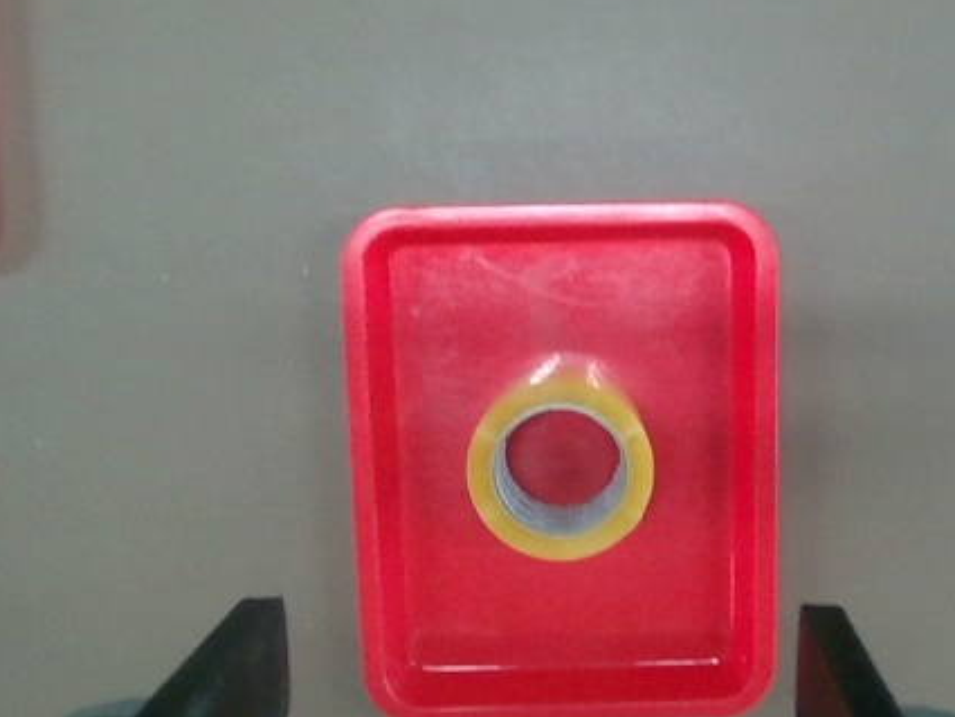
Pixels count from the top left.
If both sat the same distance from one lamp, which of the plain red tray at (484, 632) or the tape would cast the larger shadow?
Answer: The plain red tray.
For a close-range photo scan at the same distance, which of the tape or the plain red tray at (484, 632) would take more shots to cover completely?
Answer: The plain red tray.
